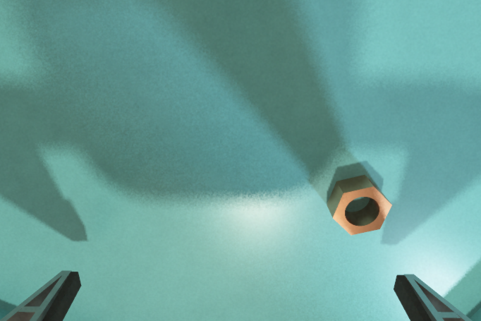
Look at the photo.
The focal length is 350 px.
Operator: to get to the nut, which way does the gripper go and how far on each axis
a. 4 centimetres to the right; 2 centimetres up; 1 centimetre forward
b. 4 centimetres to the left; 2 centimetres up; 1 centimetre forward
Robot: a
Operator: What's the offset between my fingertips and the tray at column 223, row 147, per axis of my own frame?
a. 0 centimetres to the left; 4 centimetres up; 2 centimetres forward
b. 0 centimetres to the left; 4 centimetres down; 2 centimetres forward
Robot: a
Operator: Compared with the jaws, is the surface at column 3, row 20 on the left or the right?
a. left
b. right
Robot: a
Operator: Estimate the left/right move needed to align the gripper with the surface at column 139, row 122.
a. 3 centimetres to the right
b. 3 centimetres to the left
Robot: b
Operator: How far away is the surface at column 139, row 58 from the hand's fingertips?
a. 15 centimetres
b. 2 centimetres
c. 4 centimetres
d. 8 centimetres
Robot: d
Operator: would 4 centimetres of forward travel leave the gripper short of the surface at column 3, row 20
a. Yes
b. No
Robot: b
